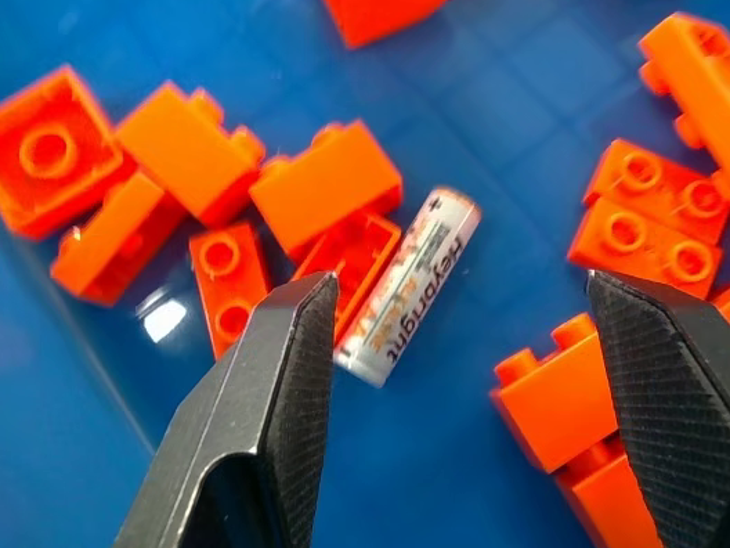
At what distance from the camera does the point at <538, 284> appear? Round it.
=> Around 14 cm.
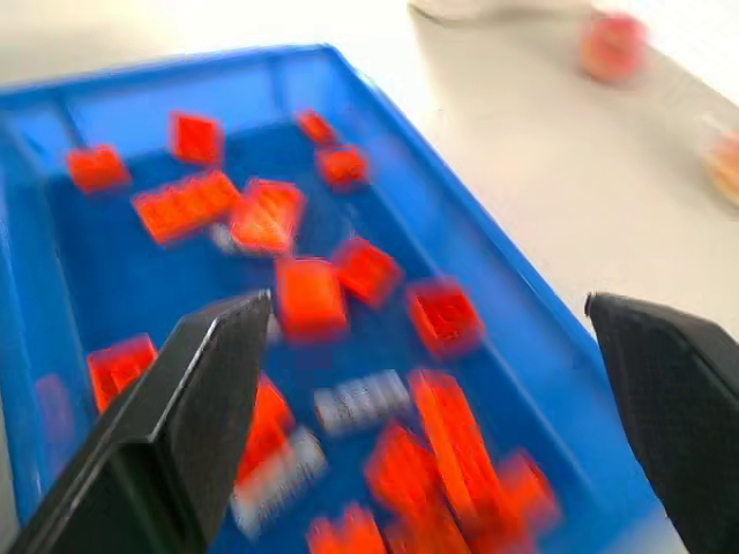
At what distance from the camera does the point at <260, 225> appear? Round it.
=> Around 27 cm.
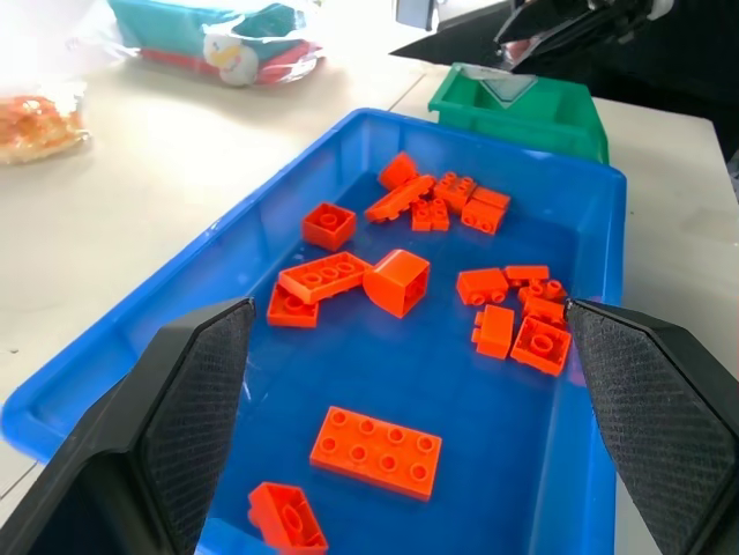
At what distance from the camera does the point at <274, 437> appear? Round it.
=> Around 23 cm.
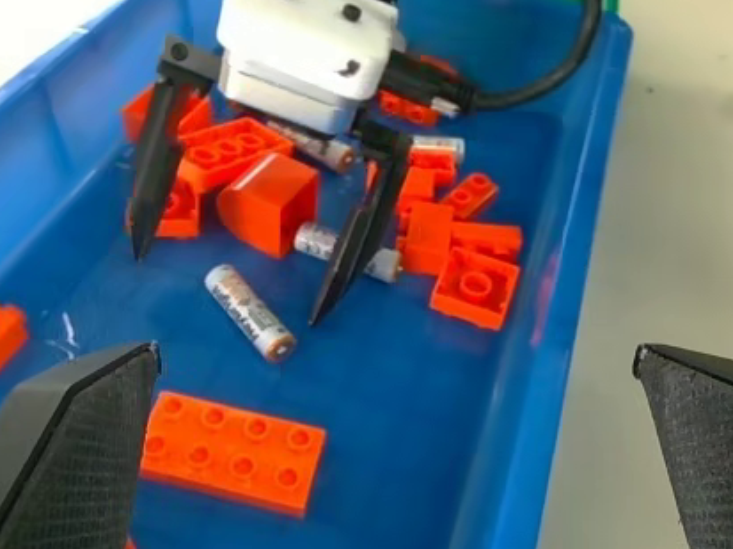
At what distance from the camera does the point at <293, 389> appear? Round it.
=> Around 25 cm.
